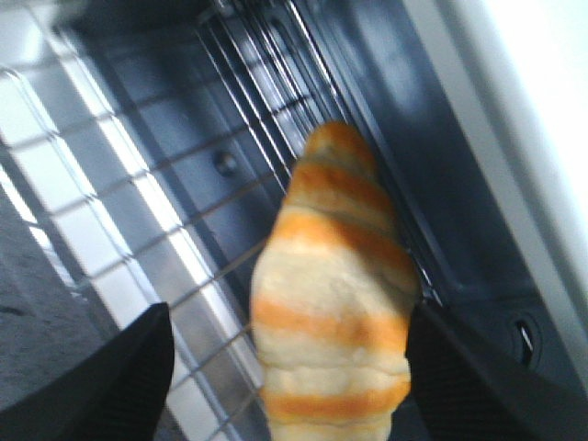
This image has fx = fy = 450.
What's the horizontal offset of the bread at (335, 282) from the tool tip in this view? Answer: Right 0.013 m
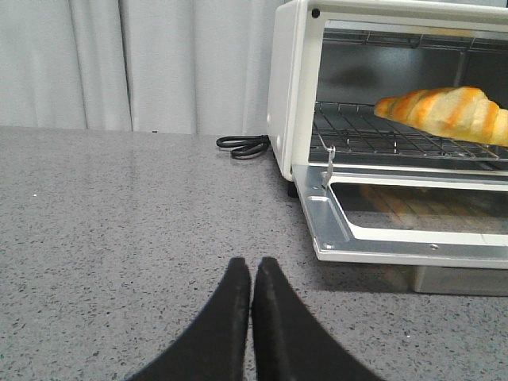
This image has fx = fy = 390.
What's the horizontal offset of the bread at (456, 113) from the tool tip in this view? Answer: Right 0.205 m
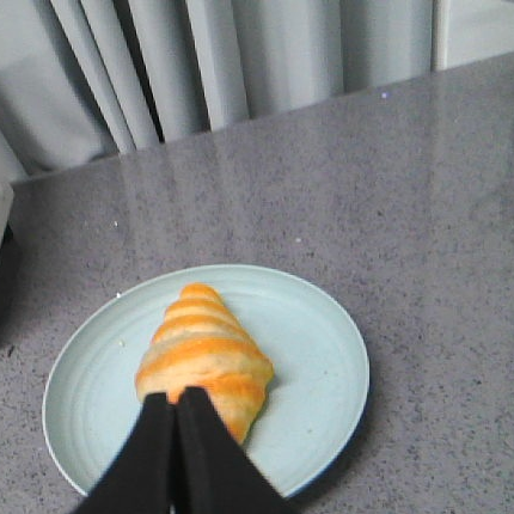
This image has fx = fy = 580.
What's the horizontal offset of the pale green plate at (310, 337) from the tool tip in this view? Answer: Right 0.089 m
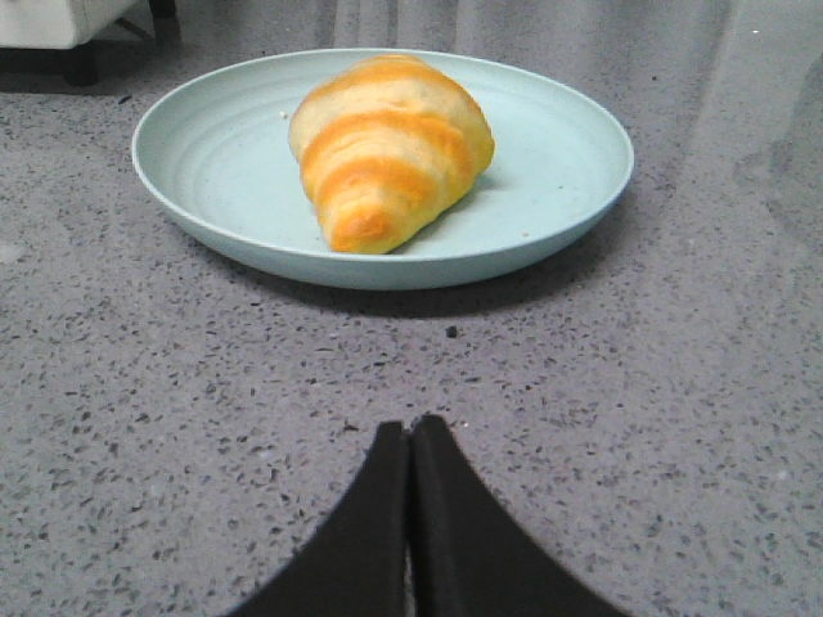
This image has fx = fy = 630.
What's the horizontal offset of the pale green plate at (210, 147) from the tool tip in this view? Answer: Left 0.091 m
